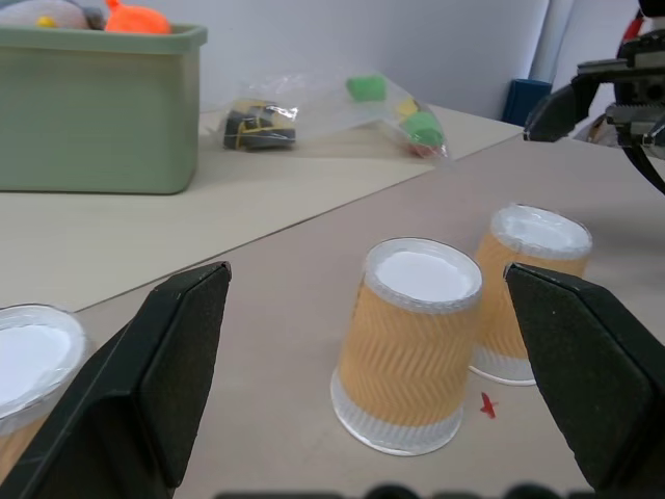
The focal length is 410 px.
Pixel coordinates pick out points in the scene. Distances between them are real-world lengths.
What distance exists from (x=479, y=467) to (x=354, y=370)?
7.2 cm

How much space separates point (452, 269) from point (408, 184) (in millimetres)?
313

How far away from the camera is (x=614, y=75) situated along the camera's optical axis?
0.830ft

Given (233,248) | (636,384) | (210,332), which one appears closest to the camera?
(636,384)

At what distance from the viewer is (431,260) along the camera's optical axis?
7.36 inches

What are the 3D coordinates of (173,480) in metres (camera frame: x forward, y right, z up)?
(0.068, -0.027, -0.039)

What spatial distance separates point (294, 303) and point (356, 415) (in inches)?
3.99

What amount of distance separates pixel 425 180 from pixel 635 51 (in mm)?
262

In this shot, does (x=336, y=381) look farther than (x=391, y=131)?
No

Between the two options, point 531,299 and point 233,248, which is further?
point 233,248

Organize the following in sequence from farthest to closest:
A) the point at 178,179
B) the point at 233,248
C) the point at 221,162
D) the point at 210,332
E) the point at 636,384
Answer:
the point at 221,162 → the point at 178,179 → the point at 233,248 → the point at 210,332 → the point at 636,384

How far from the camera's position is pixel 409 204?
0.436 metres

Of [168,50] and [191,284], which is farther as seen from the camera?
[168,50]

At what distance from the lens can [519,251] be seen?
0.212 m

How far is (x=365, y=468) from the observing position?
0.611 ft

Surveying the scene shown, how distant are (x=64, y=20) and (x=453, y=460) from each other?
0.476 meters

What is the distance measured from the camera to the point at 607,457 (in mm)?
67

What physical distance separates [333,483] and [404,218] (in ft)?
0.897

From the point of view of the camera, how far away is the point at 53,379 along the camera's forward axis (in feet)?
0.398

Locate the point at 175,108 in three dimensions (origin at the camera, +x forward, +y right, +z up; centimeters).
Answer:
(37.7, -14.5, 13.2)

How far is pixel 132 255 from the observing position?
0.321 meters

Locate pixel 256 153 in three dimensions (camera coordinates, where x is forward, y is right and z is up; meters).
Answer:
(0.546, -0.102, 0.130)

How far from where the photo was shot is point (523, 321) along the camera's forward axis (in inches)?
3.75
